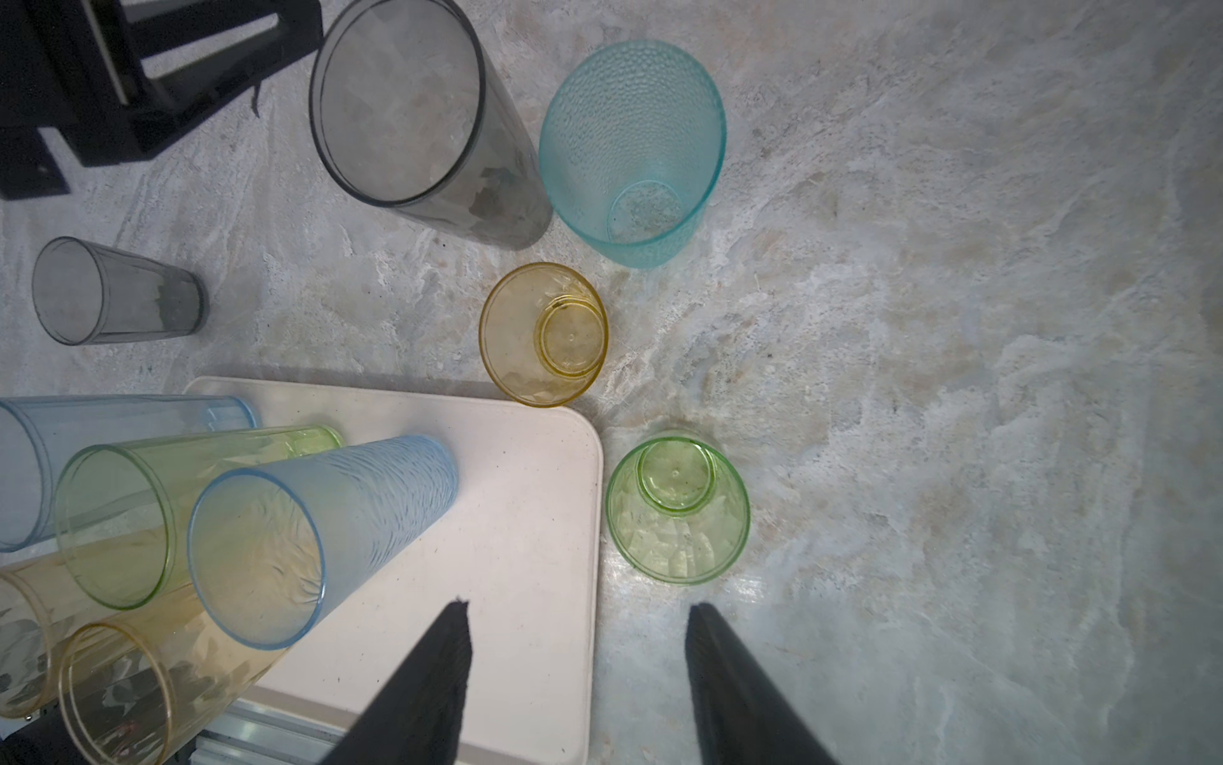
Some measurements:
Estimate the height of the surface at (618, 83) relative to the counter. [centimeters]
It's 10.4 cm up.

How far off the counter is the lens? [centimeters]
It's 30.7 cm up.

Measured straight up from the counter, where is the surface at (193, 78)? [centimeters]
It's 19.0 cm up.

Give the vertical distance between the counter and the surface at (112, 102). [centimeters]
Its height is 20.9 cm.

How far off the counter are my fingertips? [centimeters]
The drop is 21.6 cm.

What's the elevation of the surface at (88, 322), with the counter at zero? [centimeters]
Its height is 8.0 cm.

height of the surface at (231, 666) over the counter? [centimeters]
It's 10.5 cm up.

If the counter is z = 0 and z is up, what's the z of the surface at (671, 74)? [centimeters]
It's 11.0 cm up.

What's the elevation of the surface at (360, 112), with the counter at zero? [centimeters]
Its height is 12.0 cm.

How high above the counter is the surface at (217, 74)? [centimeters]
Its height is 18.4 cm.

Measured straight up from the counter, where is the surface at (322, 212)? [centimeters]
Its height is 0.0 cm.

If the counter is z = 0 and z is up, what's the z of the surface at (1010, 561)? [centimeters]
It's 0.0 cm up.

